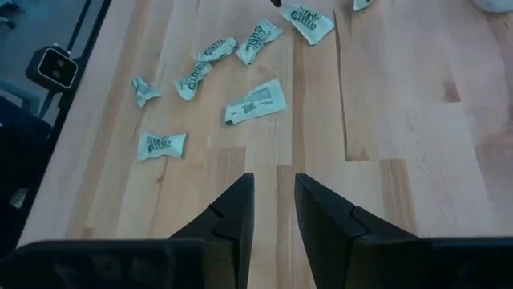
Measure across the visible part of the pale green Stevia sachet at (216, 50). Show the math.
Physical span ≈ 4.8 cm
Edges: (198, 60), (236, 41)
Apparent span = √((236 − 198)² + (60 − 41)²) = 42 px
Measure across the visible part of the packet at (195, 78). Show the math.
Physical span ≈ 4.9 cm
Edges: (178, 93), (211, 66)
Apparent span = √((211 − 178)² + (93 − 66)²) = 43 px
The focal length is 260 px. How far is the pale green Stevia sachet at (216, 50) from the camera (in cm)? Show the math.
Distance from the camera = focal length × physical span / apparent span = 260 × 4.8 / 42 = 29.7 cm
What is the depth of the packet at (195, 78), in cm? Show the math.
Distance from the camera = focal length × physical span / apparent span = 260 × 4.9 / 43 = 29.6 cm
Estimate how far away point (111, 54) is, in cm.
38.2
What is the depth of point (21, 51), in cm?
238.0
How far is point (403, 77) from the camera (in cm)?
22.0
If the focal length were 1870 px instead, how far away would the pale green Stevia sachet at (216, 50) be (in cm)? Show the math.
Distance from the camera = focal length × physical span / apparent span = 1870 × 4.8 / 42 = 213.7 cm
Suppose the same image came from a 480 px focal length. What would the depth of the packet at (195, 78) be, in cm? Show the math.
Distance from the camera = focal length × physical span / apparent span = 480 × 4.9 / 43 = 54.7 cm
